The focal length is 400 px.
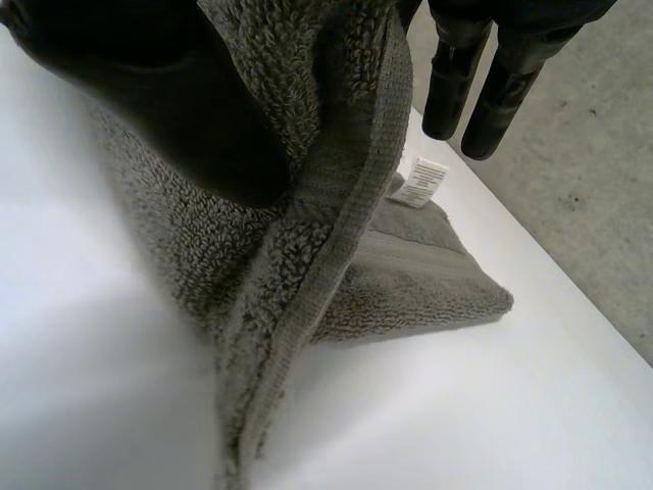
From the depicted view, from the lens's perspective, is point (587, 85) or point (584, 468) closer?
point (584, 468)

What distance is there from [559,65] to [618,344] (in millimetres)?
383

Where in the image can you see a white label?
[420, 182]

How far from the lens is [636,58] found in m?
0.503

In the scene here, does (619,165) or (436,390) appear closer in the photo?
(436,390)

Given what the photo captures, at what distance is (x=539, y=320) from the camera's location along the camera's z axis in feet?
1.399

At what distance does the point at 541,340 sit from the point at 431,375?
0.591ft

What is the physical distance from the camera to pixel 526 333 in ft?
1.292

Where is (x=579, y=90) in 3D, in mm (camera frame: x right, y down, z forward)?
(351, -207, 545)

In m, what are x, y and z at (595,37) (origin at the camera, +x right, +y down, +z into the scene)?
(0.362, -0.272, 0.529)

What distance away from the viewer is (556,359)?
0.390 metres

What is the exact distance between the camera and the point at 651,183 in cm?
50.0

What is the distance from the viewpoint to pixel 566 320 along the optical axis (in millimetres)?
463

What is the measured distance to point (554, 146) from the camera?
1.870ft

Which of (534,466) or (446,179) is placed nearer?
(534,466)

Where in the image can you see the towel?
(337,193)

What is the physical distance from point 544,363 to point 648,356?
0.258 metres

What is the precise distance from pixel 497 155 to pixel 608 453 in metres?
0.427

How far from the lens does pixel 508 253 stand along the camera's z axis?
0.499 m
